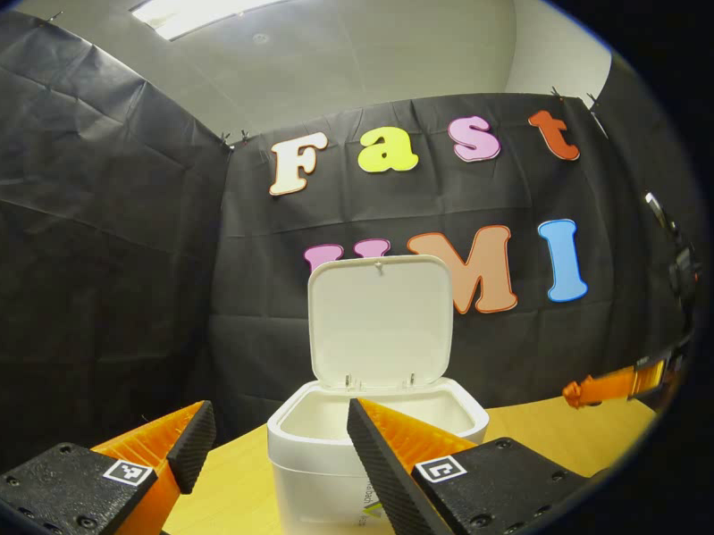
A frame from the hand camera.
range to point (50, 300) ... 12.3 in
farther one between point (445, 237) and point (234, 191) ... point (234, 191)
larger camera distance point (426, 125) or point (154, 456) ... point (426, 125)
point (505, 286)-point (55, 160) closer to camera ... point (55, 160)
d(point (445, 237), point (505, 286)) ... 10.4 in
